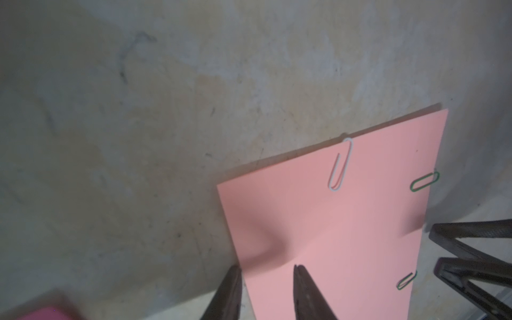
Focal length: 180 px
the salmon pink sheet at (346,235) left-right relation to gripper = Right.
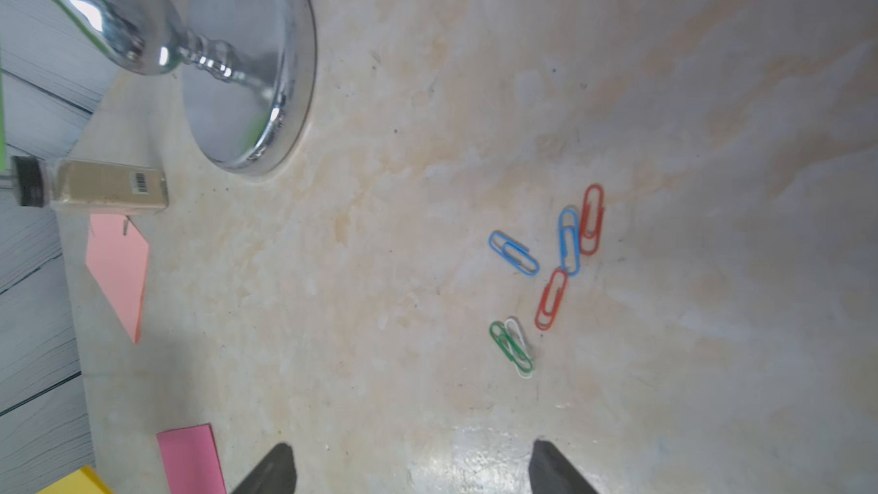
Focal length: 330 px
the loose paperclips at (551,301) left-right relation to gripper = Right.
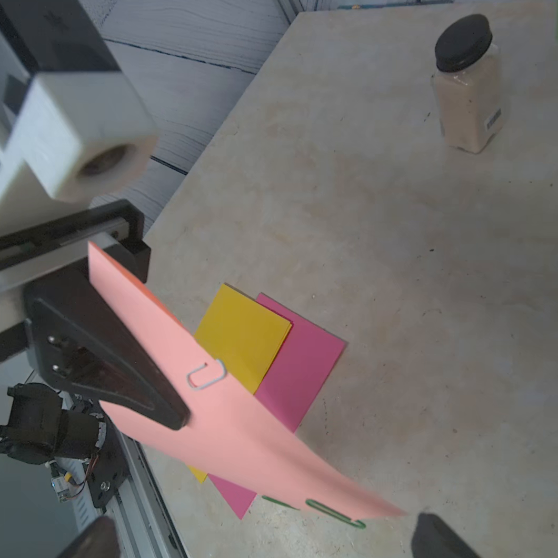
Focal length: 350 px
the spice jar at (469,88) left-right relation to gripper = Right.
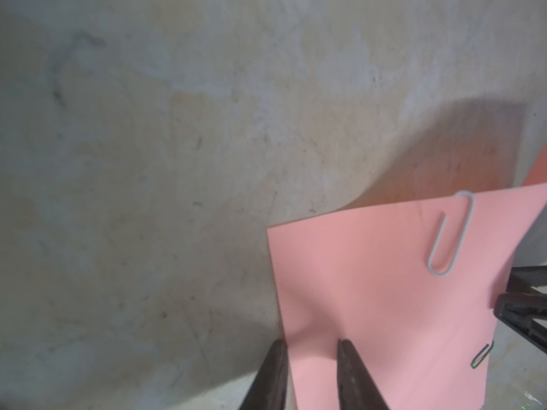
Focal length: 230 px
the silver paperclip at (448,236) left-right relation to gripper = Right.
